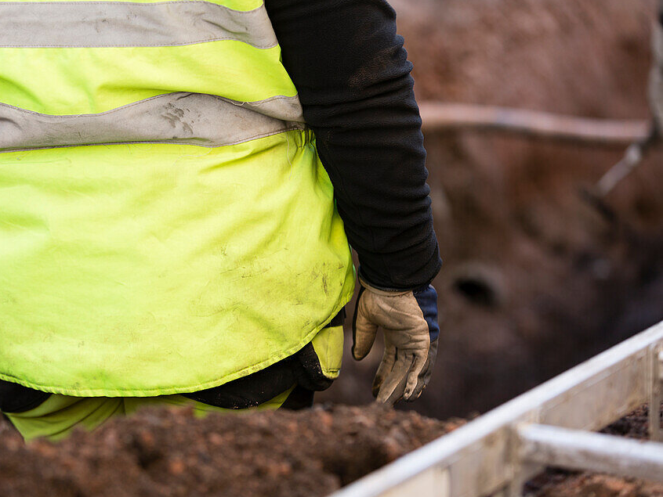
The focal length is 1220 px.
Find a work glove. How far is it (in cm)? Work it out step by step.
Position in the image: (399, 339)
Edges: (393, 292), (403, 398)
Apparent size = sqrt((403 - 393)^2 + (398 - 292)^2) = 106 px
True size: about 14.5 cm
Depth = focal length * true size / apparent size = 1220 * 14.5 / 106 = 166.9 cm
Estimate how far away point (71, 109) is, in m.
1.379
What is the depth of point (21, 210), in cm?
142.8
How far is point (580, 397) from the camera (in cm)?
130.2
